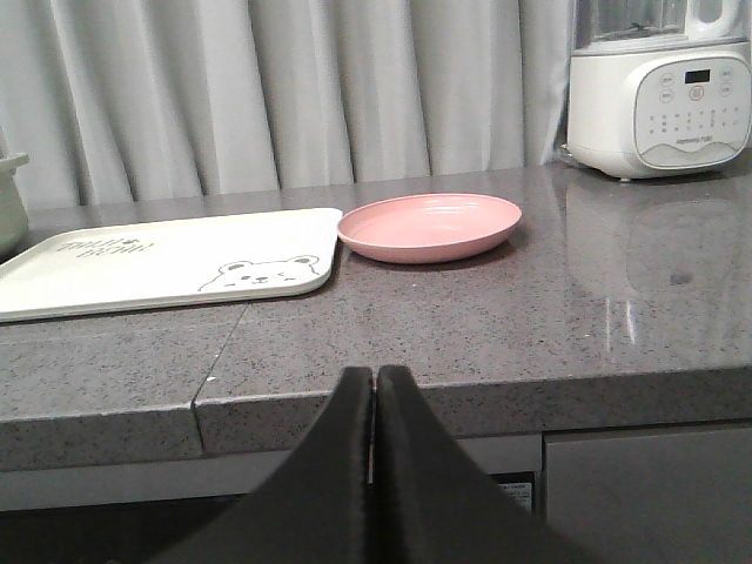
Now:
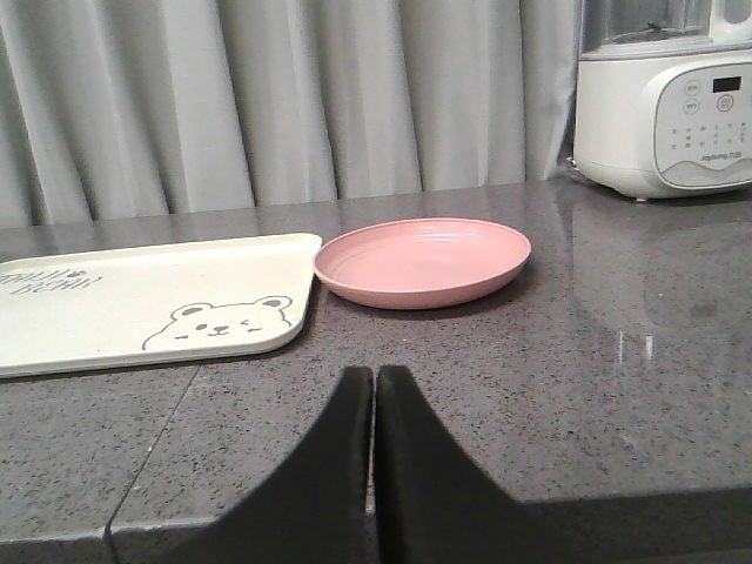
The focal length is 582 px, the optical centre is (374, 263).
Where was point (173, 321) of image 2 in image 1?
[221, 274]
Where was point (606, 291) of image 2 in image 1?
[584, 249]
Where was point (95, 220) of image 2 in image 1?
[136, 200]
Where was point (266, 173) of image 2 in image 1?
[289, 159]
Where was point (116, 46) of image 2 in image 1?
[159, 45]
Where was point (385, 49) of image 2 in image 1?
[398, 47]
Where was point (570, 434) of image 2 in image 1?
[541, 342]
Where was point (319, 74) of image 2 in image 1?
[338, 70]
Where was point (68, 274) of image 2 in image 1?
[123, 241]
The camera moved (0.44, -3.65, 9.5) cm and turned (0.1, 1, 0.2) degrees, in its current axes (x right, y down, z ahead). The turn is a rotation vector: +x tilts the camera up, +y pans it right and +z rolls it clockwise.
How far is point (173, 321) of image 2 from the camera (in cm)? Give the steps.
In image 1: (221, 274)
Lens distortion: small
Corrected for the turn = (221, 274) rotated by (-0.1, -1, -0.2) degrees = (210, 276)
Shift in y = 276 − 321 = -45 px
Pixels from centre = 276 − 263 = 13 px
Depth = (focal length × move down − pixels from centre × move ahead) ÷ shift = (582 × (-3.65) − 13 × 9.5) ÷ (-45) = (-2124.3 − 123.5) ÷ (-45) = -2247.8 ÷ (-45) = 50.0 cm
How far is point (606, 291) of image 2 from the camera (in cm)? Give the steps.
In image 1: (584, 249)
Lens distortion: small
Corrected for the turn = (584, 249) rotated by (-0.1, -1, -0.2) degrees = (573, 249)
Shift in y = 249 − 291 = -42 px
Pixels from centre = 249 − 263 = -14 px
Depth = (focal length × move down − pixels from centre × move ahead) ÷ shift = (582 × (-3.65) − (-14) × 9.5) ÷ (-42) = (-2124.3 − (-133)) ÷ (-42) = -1991.3 ÷ (-42) = 47.4 cm
